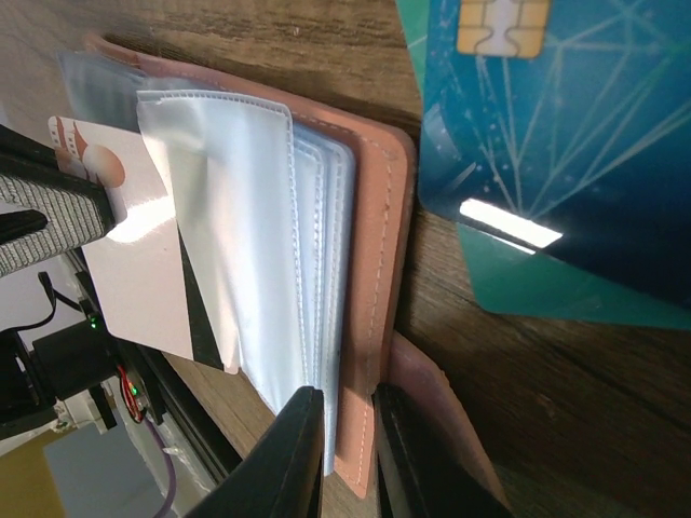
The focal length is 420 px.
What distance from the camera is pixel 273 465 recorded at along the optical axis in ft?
0.20

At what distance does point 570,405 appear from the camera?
0.205 feet

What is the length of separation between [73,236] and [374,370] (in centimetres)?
9.8

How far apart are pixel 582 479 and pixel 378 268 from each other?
0.154 ft

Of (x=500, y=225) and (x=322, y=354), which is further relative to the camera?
(x=322, y=354)

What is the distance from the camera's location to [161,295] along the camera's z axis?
0.444 feet

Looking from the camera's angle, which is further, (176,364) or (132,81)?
(176,364)

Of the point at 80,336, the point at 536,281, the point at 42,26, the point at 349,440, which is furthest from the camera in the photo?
the point at 80,336

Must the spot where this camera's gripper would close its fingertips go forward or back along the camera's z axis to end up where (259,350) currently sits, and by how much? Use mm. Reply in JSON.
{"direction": "forward", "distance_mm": 23}

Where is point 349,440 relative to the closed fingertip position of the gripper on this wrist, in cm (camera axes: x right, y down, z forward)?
(0.0, 1.1, 1.0)

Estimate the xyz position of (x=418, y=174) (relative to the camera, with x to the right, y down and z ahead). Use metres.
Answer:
(0.012, -0.014, 0.068)

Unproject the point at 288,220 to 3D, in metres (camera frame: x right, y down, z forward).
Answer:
(-0.011, -0.008, 0.086)

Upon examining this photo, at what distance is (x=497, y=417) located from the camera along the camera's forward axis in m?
0.07

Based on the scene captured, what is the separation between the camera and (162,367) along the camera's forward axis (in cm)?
33.1

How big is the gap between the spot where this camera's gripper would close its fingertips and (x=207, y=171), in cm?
6.6

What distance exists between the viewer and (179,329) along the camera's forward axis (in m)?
0.14

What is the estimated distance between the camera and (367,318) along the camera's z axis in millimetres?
84

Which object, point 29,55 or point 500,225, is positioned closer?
point 500,225

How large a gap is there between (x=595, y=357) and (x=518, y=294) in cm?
1.3

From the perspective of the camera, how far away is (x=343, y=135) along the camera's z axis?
72 millimetres

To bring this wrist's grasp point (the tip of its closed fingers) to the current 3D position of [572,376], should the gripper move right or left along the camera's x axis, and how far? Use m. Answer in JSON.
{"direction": "right", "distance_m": 0.032}

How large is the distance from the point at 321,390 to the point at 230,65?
0.08 metres

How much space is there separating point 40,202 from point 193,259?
0.04 meters

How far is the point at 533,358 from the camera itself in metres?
0.06

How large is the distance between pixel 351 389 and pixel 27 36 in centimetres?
29.5

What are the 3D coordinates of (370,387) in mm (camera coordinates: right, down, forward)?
(6, 28, 92)

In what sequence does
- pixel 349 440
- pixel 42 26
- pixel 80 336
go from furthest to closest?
1. pixel 80 336
2. pixel 42 26
3. pixel 349 440
